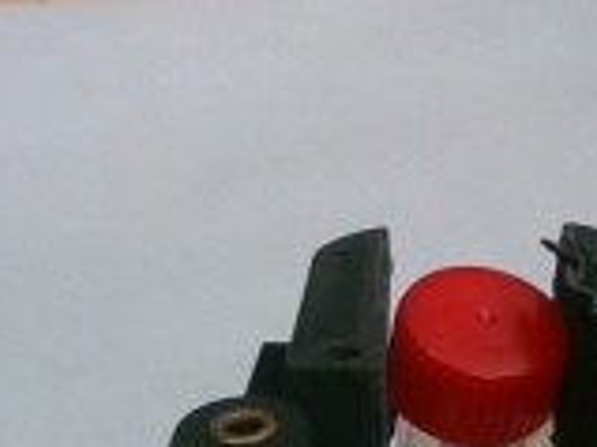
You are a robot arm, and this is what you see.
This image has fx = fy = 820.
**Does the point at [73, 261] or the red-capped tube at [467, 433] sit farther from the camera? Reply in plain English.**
Depth comparison of the point at [73, 261] and the red-capped tube at [467, 433]: the farther is the point at [73, 261].

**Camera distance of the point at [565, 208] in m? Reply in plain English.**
The depth of the point at [565, 208] is 0.336 m.

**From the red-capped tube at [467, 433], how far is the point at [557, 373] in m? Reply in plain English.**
Taking depth into account, the red-capped tube at [467, 433] and the point at [557, 373] are 0.012 m apart.

